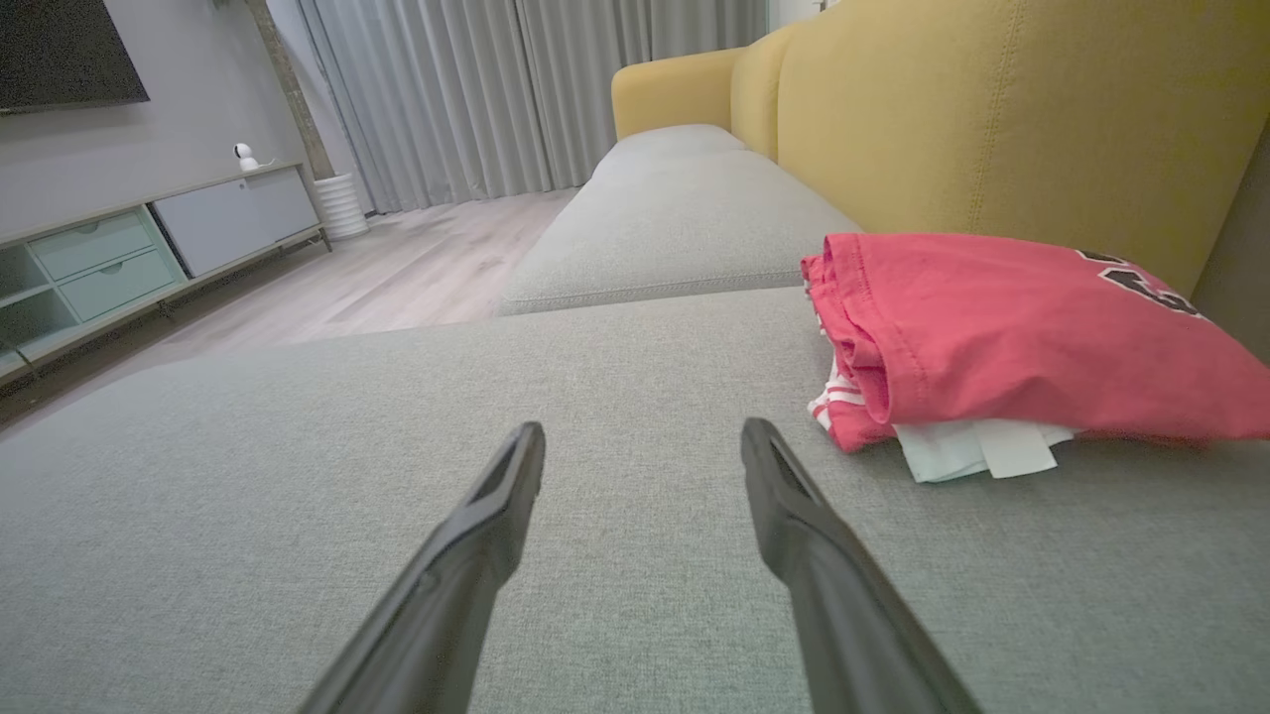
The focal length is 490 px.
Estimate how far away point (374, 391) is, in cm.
36.7
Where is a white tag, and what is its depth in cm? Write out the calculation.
Location: (1012, 439)
Edges: (1010, 421), (1021, 474)
Apparent span = sqrt((1021 - 1010)^2 + (474 - 421)^2) = 54 px
Real span: about 2.4 cm
Depth = focal length * real span / apparent span = 490 * 2.4 / 54 = 21.8 cm
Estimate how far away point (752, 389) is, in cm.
30.3
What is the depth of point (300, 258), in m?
2.859
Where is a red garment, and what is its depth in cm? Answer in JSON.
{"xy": [985, 328], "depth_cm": 22.4}
